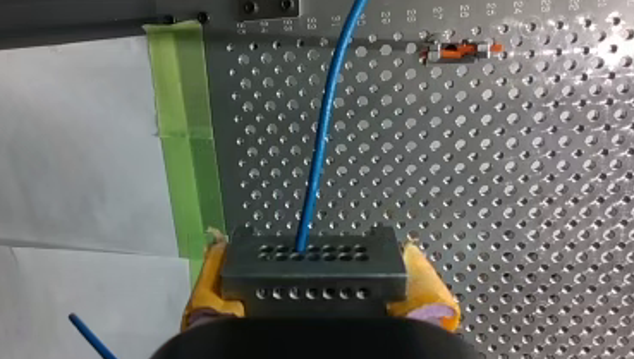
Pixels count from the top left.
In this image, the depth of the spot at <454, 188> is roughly 44.6 centimeters.
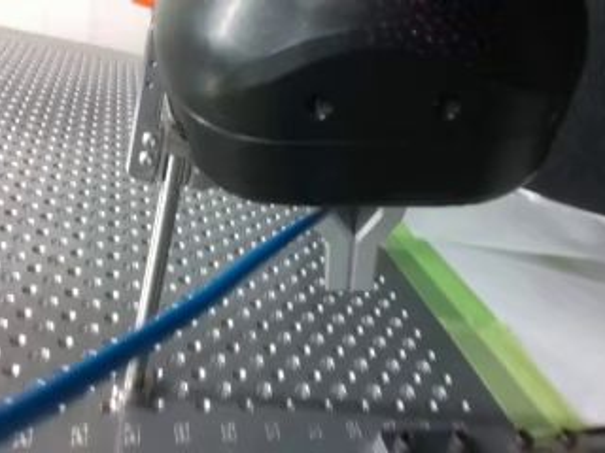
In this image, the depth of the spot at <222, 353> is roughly 28.9 centimeters.
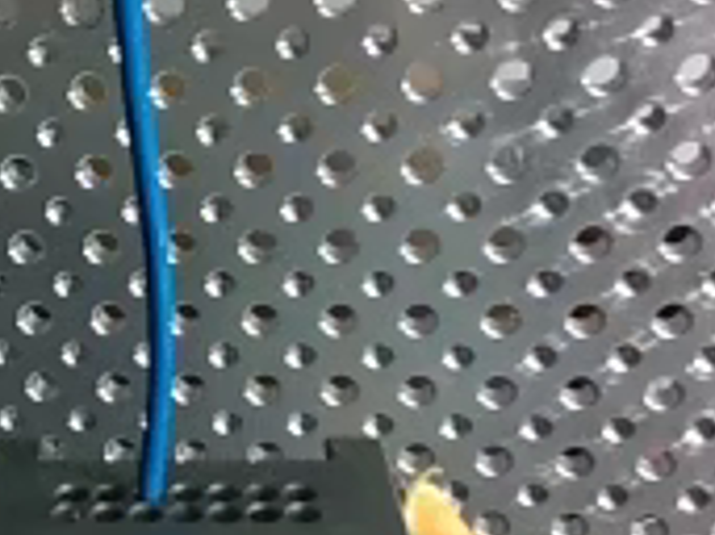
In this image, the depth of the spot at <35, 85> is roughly 30.3 centimeters.
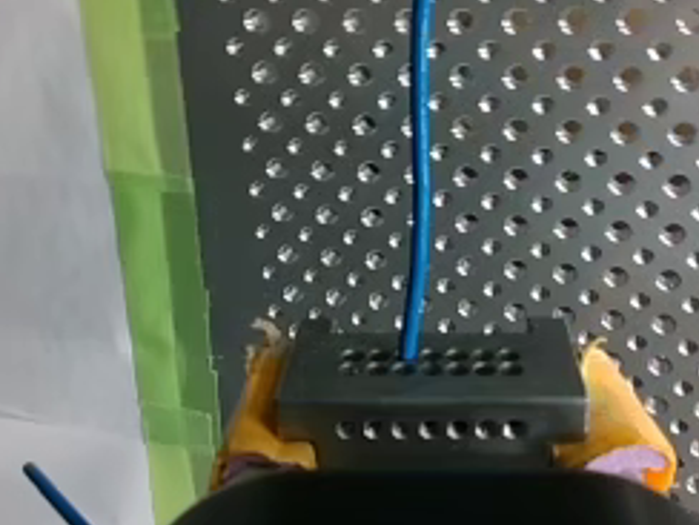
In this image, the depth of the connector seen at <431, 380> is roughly 11.6 centimeters.
